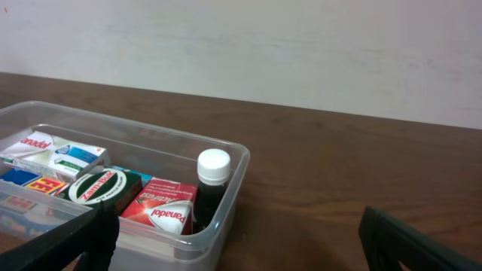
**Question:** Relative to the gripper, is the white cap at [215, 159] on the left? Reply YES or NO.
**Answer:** YES

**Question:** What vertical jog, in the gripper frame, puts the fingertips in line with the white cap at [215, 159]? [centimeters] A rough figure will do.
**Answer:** down: 4 cm

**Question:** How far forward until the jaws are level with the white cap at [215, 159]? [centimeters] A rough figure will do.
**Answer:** 12 cm

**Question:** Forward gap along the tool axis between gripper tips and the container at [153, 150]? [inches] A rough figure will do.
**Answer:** 8 in

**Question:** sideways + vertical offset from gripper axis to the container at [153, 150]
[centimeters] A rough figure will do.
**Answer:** left: 11 cm / down: 8 cm

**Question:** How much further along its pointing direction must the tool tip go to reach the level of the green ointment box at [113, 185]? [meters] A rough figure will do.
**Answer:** 0.14 m

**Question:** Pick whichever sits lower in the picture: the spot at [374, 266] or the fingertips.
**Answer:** the spot at [374, 266]

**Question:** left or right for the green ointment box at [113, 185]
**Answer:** left

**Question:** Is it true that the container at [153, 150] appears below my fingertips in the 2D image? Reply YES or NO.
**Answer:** NO

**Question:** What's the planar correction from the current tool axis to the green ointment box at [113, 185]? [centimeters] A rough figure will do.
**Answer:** left: 14 cm / down: 9 cm

